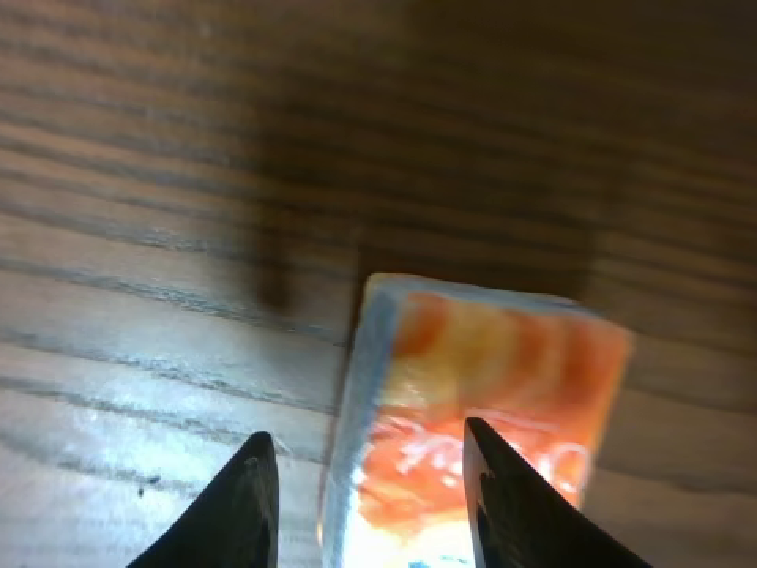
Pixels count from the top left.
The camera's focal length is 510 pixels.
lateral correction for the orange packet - Right
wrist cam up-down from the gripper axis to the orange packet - 1.4 centimeters up
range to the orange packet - 10.4 centimeters
